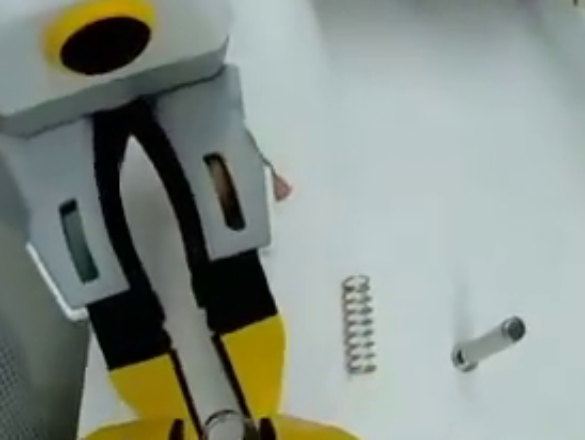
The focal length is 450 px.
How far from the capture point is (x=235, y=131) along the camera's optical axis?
0.15 m

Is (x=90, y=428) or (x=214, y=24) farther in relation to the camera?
(x=90, y=428)

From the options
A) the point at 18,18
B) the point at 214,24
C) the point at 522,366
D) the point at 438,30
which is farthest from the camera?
the point at 438,30

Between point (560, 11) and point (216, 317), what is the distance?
529mm

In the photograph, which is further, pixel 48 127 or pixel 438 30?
pixel 438 30

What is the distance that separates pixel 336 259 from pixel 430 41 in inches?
9.09

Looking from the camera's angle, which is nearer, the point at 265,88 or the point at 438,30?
the point at 265,88

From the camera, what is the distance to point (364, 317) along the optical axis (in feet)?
0.79

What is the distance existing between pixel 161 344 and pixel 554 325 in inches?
9.32

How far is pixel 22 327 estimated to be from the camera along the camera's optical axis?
0.22 m

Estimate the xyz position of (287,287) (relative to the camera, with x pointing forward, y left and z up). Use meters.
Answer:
(0.249, 0.002, -0.037)

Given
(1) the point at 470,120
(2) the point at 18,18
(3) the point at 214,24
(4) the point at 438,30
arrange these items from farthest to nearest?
(4) the point at 438,30 → (1) the point at 470,120 → (3) the point at 214,24 → (2) the point at 18,18

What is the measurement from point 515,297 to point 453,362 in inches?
2.37

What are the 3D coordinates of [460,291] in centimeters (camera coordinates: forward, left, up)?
(25.3, -10.0, -4.1)

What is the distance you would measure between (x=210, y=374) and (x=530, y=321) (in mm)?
191

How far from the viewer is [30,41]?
8.2cm

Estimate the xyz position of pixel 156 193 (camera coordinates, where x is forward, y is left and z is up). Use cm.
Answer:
(27.7, 8.5, 1.7)

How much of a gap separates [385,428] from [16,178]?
0.668 feet

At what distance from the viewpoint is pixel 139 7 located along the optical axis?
0.289ft

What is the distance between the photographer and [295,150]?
29.7cm

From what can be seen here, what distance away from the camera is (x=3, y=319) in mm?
209

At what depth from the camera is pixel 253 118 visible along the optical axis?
310mm

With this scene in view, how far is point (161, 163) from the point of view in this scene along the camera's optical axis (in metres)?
0.15
